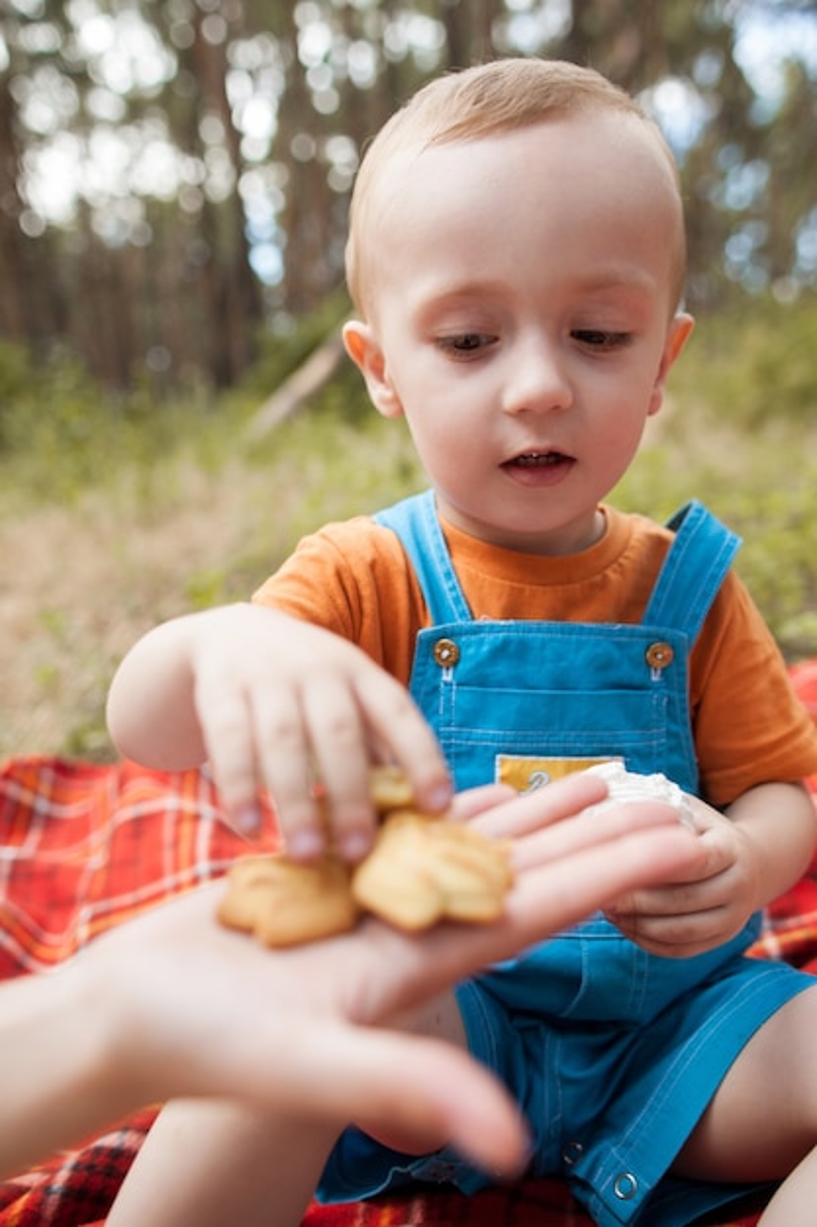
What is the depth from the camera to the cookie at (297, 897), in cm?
24.8
